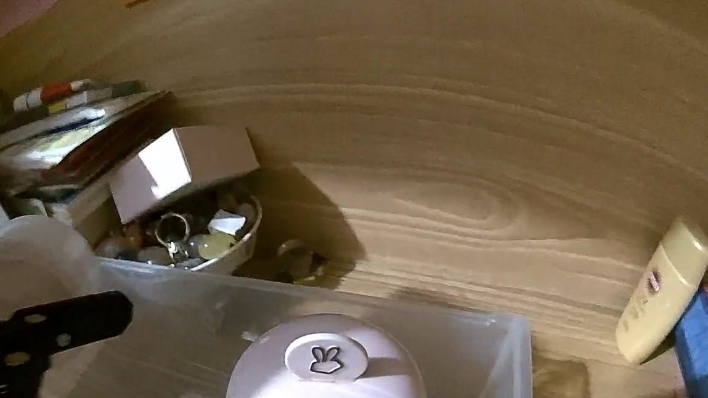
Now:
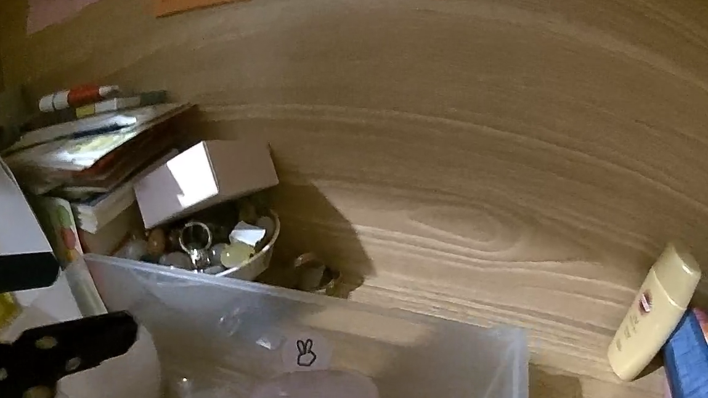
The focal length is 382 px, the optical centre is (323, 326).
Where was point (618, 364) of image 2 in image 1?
[626, 346]
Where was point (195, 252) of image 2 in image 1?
[172, 245]
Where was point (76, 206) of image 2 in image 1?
[50, 206]
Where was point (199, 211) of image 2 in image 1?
[176, 202]
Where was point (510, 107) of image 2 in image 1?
[500, 75]
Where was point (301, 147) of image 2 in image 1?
[280, 129]
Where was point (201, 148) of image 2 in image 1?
[171, 135]
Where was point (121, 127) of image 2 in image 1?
[91, 121]
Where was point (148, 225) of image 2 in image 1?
[125, 220]
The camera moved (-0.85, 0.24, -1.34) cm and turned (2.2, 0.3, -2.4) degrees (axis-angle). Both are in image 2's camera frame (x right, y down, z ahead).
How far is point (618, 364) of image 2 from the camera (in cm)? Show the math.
Match in image 1: (626, 346)
Lens distortion: too large to triangulate
Depth ≈ 21.4 cm
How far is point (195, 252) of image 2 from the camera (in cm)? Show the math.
Match in image 1: (172, 245)
Lens distortion: too large to triangulate
Depth ≈ 22.6 cm
